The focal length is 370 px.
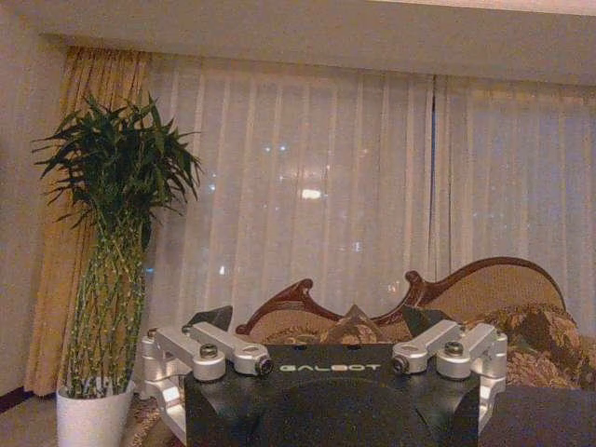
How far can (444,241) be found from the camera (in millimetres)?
2622

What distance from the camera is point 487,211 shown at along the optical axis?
264.8 cm

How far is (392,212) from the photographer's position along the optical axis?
2.614 meters

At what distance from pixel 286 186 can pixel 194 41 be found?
109.7 centimetres

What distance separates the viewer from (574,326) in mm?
1693

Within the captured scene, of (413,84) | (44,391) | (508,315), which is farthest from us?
(413,84)

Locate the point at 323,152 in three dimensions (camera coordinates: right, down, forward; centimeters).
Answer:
(17.4, -54.7, 264.3)

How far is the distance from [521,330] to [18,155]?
2900 mm

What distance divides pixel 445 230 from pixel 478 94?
1.061 metres

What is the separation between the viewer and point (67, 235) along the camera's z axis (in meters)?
2.394

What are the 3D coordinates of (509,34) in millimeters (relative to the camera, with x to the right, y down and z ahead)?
(1156, -1064, 2001)

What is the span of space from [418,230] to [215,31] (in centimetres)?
184.7

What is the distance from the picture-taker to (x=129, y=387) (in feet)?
5.957

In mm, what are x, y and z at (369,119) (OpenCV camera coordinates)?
(509, -792, 2672)

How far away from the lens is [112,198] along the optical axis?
1659 mm

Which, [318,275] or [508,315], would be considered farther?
[318,275]

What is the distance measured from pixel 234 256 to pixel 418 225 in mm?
1319

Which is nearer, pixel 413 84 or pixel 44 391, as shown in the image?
pixel 44 391

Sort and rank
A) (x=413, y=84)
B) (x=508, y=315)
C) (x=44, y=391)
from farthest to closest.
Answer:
(x=413, y=84), (x=44, y=391), (x=508, y=315)

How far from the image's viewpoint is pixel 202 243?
257.1 cm

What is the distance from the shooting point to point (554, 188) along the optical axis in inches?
105.15

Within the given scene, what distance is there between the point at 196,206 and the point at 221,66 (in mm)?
1047
